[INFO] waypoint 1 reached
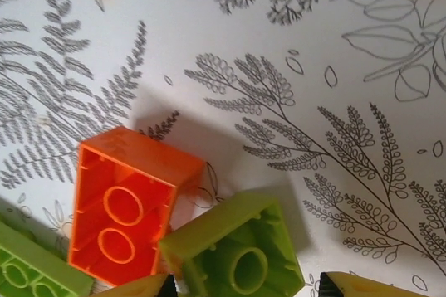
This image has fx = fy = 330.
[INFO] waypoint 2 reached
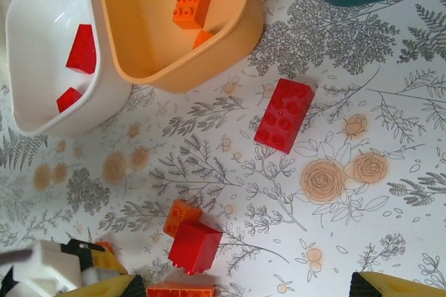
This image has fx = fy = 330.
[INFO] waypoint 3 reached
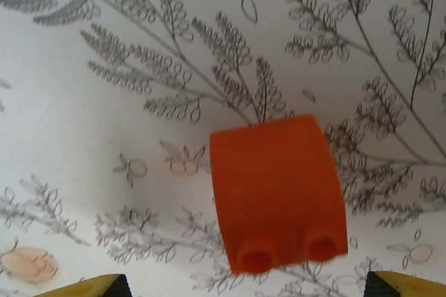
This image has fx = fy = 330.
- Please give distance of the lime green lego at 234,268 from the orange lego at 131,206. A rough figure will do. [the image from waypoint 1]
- ~4cm.
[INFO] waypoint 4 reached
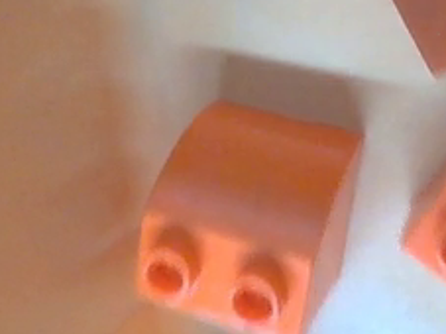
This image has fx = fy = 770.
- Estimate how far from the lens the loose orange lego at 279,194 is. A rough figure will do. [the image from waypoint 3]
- ~8cm.
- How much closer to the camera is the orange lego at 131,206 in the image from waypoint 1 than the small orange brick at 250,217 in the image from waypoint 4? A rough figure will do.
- 3cm.
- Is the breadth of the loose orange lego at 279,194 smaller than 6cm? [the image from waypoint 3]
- Yep.
